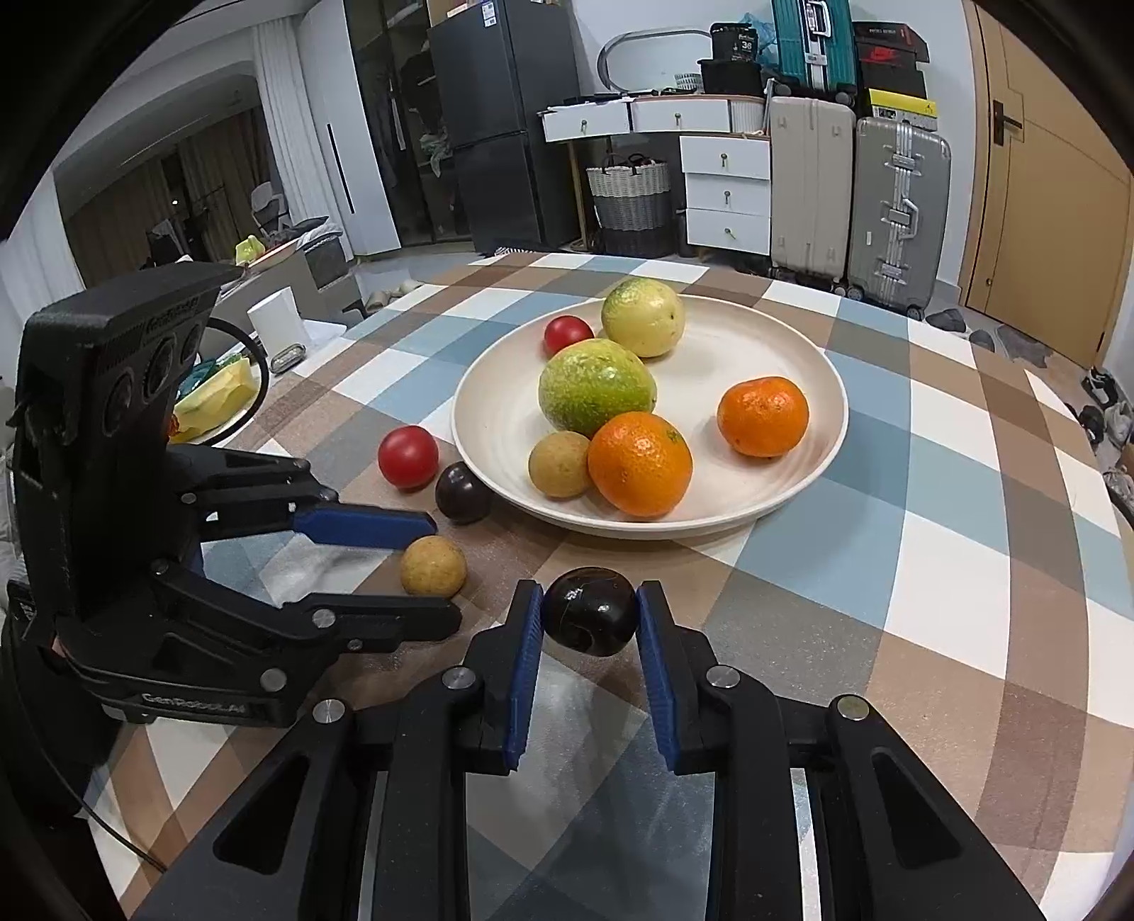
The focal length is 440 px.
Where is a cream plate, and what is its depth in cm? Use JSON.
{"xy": [756, 484], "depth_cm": 17.8}
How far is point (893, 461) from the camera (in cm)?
18.1
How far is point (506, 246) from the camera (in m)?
1.968
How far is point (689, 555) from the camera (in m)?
0.164
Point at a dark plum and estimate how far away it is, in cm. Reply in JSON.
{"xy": [590, 613], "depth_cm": 10.9}
